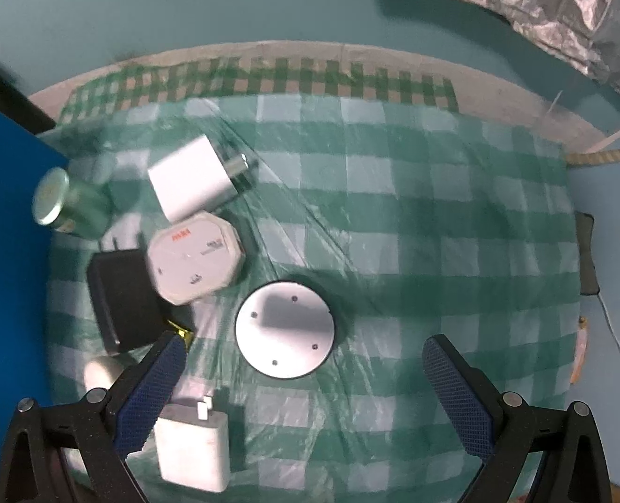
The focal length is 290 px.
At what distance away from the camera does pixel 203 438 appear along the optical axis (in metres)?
0.148

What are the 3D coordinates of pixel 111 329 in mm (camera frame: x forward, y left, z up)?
(135, 116, -45)

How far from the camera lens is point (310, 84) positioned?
585 mm

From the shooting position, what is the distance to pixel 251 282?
193mm

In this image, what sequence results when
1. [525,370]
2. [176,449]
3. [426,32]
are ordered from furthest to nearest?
1. [426,32]
2. [525,370]
3. [176,449]

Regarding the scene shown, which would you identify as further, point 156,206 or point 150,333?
point 156,206

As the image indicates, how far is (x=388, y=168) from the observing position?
0.675ft

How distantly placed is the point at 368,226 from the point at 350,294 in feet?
0.161

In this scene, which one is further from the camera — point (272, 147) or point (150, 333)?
point (272, 147)

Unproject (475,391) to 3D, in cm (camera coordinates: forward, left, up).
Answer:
(6.9, -5.0, -4.2)

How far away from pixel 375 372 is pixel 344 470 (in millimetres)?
84

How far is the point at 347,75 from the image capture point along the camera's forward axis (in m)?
0.586

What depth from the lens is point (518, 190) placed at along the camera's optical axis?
0.205m

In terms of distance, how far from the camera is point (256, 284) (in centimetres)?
19.2

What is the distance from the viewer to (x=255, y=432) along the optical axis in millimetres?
176

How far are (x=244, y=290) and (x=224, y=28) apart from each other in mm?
646

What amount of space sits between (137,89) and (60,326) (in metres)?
0.695

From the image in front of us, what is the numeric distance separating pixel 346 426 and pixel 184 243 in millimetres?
169

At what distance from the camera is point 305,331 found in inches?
6.35

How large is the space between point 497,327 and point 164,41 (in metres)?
0.850

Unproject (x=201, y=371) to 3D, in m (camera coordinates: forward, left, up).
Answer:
(0.182, 0.076, -0.086)

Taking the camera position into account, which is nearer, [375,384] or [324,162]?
[375,384]

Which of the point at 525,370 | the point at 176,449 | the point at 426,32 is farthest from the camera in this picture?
the point at 426,32
